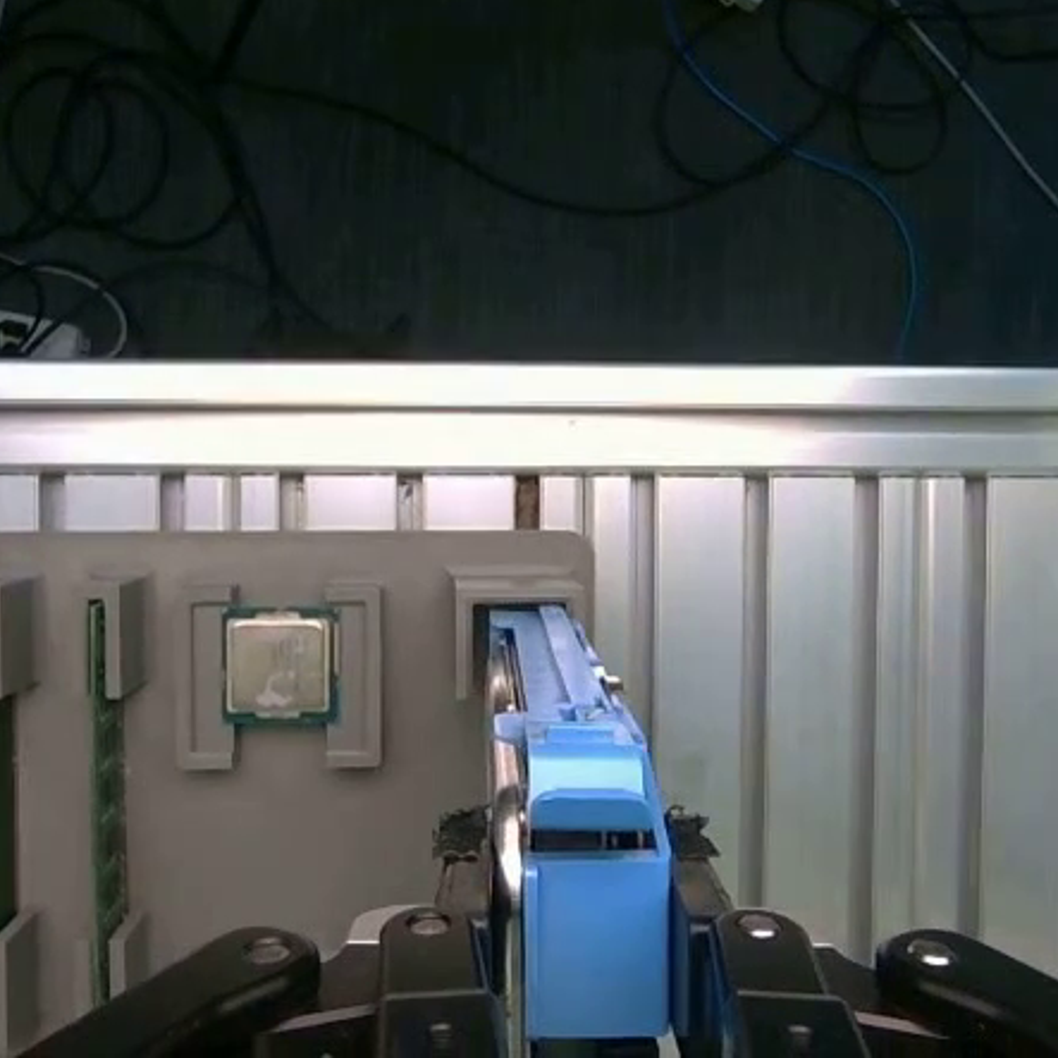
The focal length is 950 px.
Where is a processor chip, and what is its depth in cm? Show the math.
Pixel: (278, 653)
Edge pixels: (225, 665), (333, 665)
Size in the image = 333 - 225 = 108 px
Real size ≈ 3.4 cm
Distance from the camera = focal length · real size / size in the image = 950 · 3.4 / 108 = 29.9 cm
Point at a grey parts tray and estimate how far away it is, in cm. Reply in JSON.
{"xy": [144, 820], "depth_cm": 31.0}
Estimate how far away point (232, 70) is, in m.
1.112
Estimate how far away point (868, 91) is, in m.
1.158
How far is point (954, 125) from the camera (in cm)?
116.5
